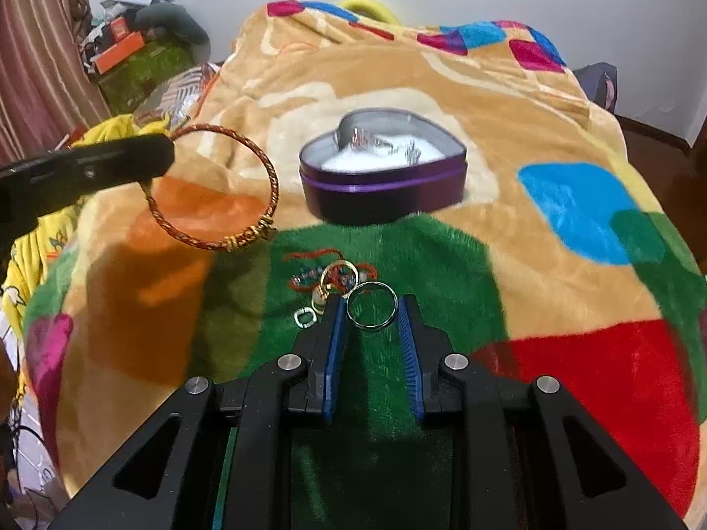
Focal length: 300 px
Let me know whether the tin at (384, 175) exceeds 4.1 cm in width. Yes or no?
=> Yes
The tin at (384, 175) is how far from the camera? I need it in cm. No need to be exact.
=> 16 cm
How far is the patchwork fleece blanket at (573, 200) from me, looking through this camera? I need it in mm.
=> 174 mm
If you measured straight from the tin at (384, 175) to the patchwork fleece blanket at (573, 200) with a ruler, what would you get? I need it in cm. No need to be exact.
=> 13 cm
